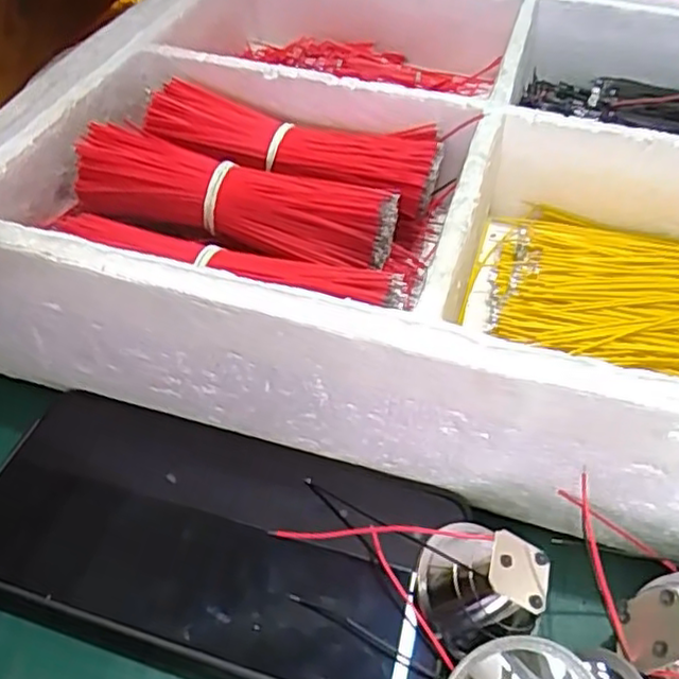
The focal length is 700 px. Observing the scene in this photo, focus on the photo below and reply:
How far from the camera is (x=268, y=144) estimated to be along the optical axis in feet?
1.025

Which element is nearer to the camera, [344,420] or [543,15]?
[344,420]

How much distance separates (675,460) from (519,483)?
0.050 m

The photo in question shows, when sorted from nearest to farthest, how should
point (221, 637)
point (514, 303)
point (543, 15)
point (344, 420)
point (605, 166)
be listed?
point (221, 637)
point (344, 420)
point (514, 303)
point (605, 166)
point (543, 15)

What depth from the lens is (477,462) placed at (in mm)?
230

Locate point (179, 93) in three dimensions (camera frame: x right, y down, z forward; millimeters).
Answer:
(-74, -114, 323)

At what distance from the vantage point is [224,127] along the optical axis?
12.40 inches

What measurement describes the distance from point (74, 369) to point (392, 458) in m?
0.126

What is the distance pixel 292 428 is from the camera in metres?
0.250

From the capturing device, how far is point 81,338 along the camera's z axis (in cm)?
25.1

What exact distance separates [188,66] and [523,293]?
19.6 cm

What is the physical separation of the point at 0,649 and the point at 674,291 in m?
0.270

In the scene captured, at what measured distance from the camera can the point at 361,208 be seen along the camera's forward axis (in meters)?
0.277

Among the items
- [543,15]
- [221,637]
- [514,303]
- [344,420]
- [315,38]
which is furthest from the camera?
[315,38]

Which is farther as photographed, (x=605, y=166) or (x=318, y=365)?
(x=605, y=166)

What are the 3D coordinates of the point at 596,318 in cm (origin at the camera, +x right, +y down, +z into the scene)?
(9.6, -0.8, 26.1)

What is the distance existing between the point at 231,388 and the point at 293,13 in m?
0.293

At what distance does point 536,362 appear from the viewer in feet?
0.670

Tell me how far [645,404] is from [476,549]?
0.219 feet

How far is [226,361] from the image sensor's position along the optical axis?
9.24 inches

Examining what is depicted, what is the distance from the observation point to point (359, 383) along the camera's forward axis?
0.221m

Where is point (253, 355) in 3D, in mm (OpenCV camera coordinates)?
(-28, 5, 228)
